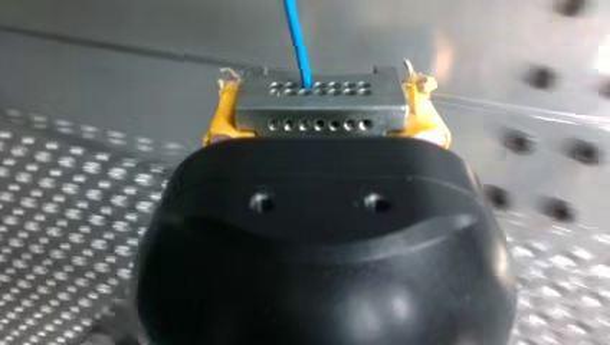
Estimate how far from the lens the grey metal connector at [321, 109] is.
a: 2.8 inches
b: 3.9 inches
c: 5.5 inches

c

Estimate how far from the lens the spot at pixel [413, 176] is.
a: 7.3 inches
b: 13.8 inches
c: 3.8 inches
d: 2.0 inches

c

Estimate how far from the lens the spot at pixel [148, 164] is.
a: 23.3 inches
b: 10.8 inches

b

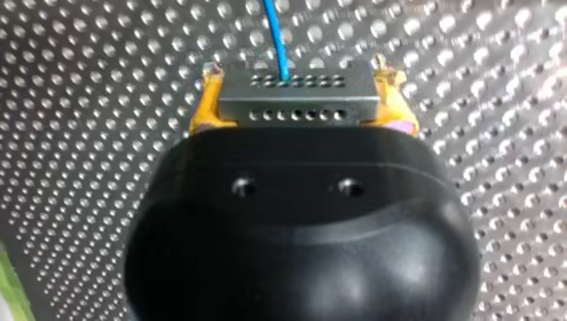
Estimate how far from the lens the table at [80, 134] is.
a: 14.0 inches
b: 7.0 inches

a

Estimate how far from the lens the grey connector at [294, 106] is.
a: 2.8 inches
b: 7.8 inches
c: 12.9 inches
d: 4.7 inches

d

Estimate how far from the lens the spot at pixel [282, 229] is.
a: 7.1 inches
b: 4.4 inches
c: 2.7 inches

c

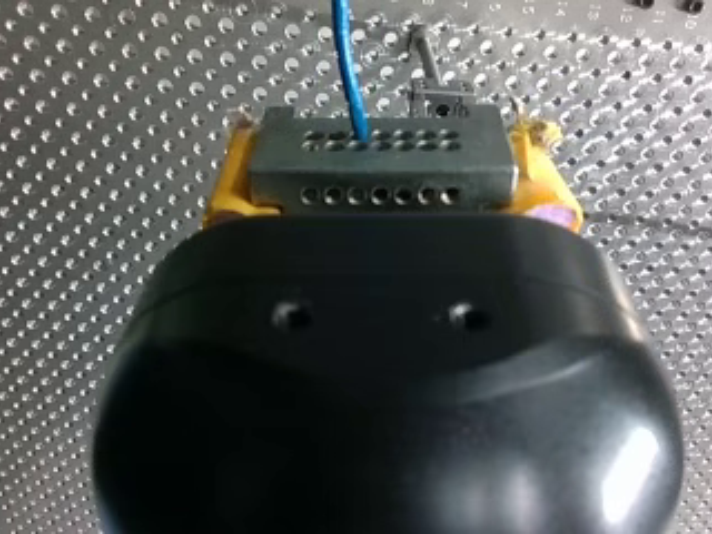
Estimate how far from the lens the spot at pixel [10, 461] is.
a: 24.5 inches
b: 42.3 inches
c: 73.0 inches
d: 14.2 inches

a

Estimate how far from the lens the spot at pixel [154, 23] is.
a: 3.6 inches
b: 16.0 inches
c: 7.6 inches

b

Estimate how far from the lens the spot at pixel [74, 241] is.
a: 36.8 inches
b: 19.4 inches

b

